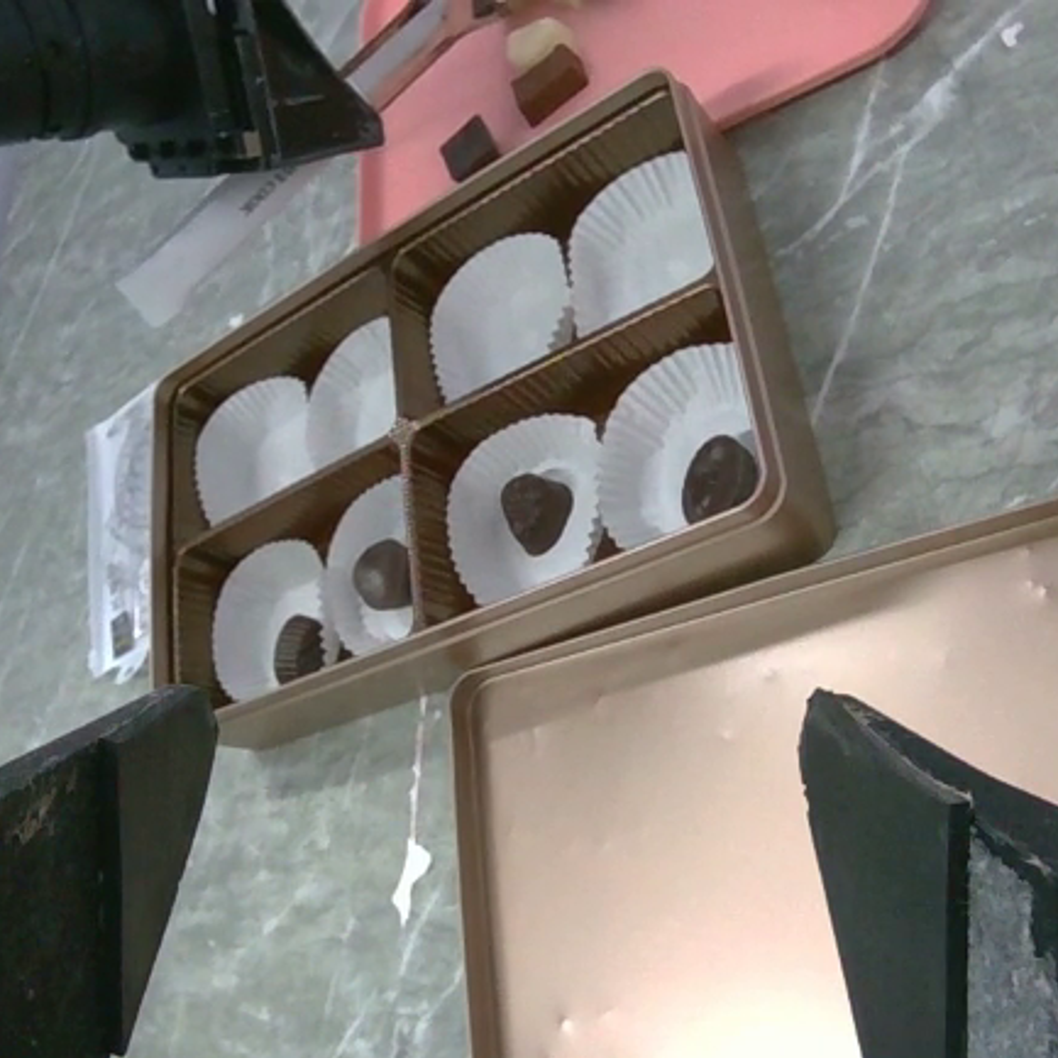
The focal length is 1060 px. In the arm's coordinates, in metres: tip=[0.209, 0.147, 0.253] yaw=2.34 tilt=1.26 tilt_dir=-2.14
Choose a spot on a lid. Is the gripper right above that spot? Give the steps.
Lid: pixel (497, 734)
Spot straight below the gripper: (974, 830)
Error right in the image ≈ -0.190 m
Error up in the image ≈ 0.049 m
Image right, in the arm's axes = (cos(yaw), sin(yaw)) = (cos(2.34), sin(2.34)) = (-0.696, 0.718)
Image up, in the arm's axes = (-sin(yaw), cos(yaw)) = (-0.718, -0.696)
Move = error right · image right + error up · image up = -0.190 · (-0.696, 0.718) + 0.049 · (-0.718, -0.696) = (0.097, -0.171) m
Target = tip + move = (0.209, 0.147) + (0.097, -0.171) = (0.306, -0.024) m
Distance to move = √(0.097² + (-0.171)²) = 0.197 m
Lined up (within 0.02 m)? 0.197 ≥ 0.02, so no
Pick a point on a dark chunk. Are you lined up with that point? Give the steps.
Dark chunk: pixel (536, 509)
Spot straight below the gripper: (974, 830)
Error right in the image ≈ -0.162 m
Error up in the image ≈ 0.143 m
Image right, in the arm's axes = (cos(yaw), sin(yaw)) = (cos(2.34), sin(2.34)) = (-0.696, 0.718)
Image up, in the arm's axes = (-sin(yaw), cos(yaw)) = (-0.718, -0.696)
Move = error right · image right + error up · image up = -0.162 · (-0.696, 0.718) + 0.143 · (-0.718, -0.696) = (0.010, -0.216) m
Target = tip + move = (0.209, 0.147) + (0.010, -0.216) = (0.219, -0.069) m
Distance to move = √(0.010² + (-0.216)²) = 0.216 m
Lined up (within 0.02 m)? 0.216 ≥ 0.02, so no
